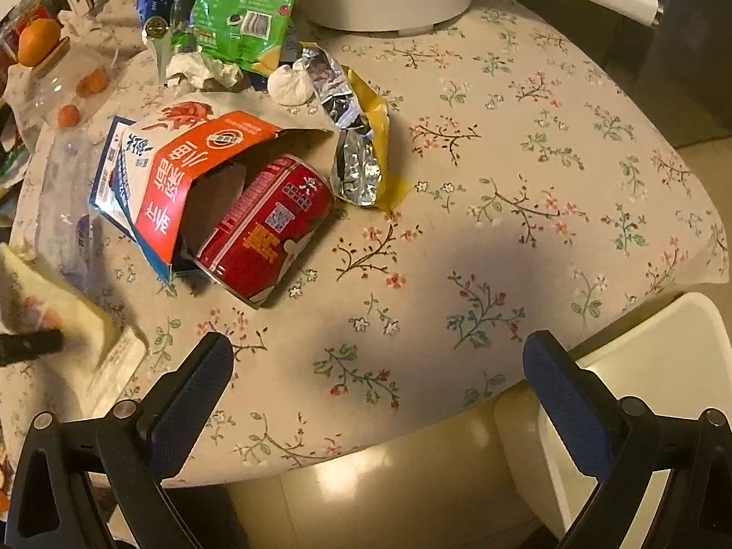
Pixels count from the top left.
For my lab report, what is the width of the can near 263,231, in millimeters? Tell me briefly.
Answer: Probably around 48 millimeters.
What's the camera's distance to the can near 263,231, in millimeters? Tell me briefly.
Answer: The camera is 183 millimeters from the can near 263,231.
